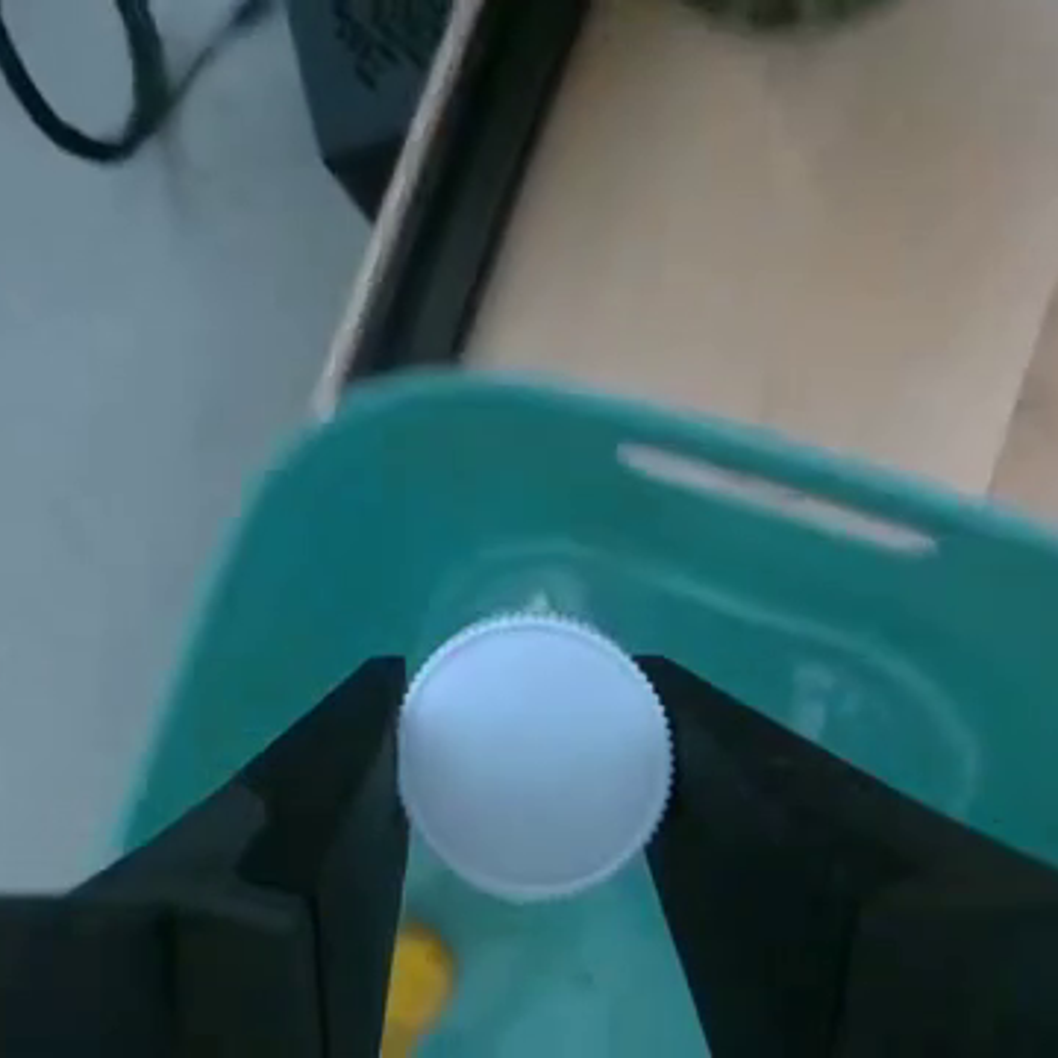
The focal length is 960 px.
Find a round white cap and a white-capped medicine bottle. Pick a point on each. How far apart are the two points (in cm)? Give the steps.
Round white cap: pixel (645, 733), depth ≈ 9.0 cm
White-capped medicine bottle: pixel (536, 756), depth ≈ 9.0 cm
Difference in the image plane ≈ 1.0 cm
Depth difference = 9.0 - 9.0 = 0.0 cm
Distance = √(difference in the image plane² + depth difference²) = √(1.0² + 0.0²) = 1.0 cm
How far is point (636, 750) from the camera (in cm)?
9.0
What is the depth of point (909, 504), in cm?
11.6
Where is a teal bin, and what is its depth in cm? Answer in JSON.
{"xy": [1018, 636], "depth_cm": 14.4}
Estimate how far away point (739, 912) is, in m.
0.077
